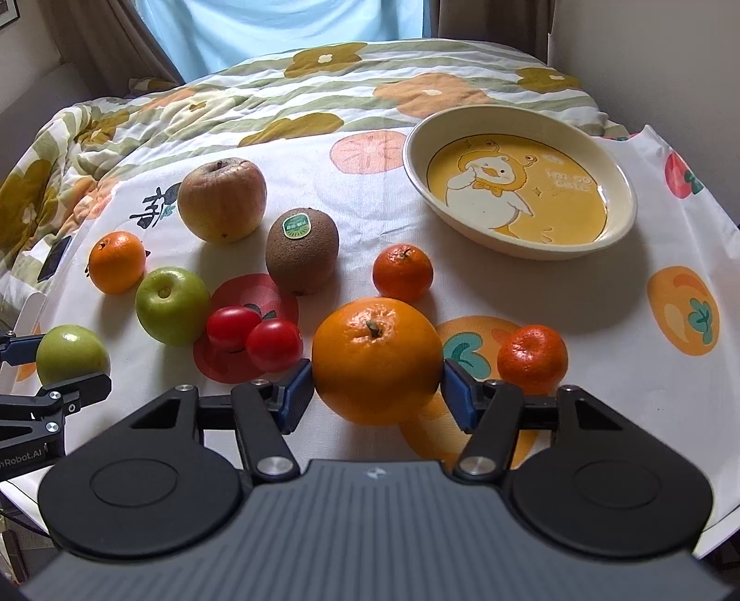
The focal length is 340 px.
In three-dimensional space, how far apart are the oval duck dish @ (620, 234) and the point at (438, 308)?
A string stretched from the oval duck dish @ (620, 234) to the point at (438, 308) would measure 5.5 inches.
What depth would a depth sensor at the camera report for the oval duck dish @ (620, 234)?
The oval duck dish @ (620, 234) sits 7.6 inches from the camera.
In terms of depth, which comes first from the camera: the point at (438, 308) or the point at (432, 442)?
Of the point at (438, 308) and the point at (432, 442), nearest the camera position is the point at (432, 442).
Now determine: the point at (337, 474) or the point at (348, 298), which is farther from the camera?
Comparing the point at (337, 474) with the point at (348, 298), the object at greater depth is the point at (348, 298).
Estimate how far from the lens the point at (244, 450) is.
The camera is separated from the point at (244, 450) by 2.5 inches.
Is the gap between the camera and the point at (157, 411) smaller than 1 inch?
No
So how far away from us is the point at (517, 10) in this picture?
From where the picture was taken, the point at (517, 10) is about 39.1 inches away.
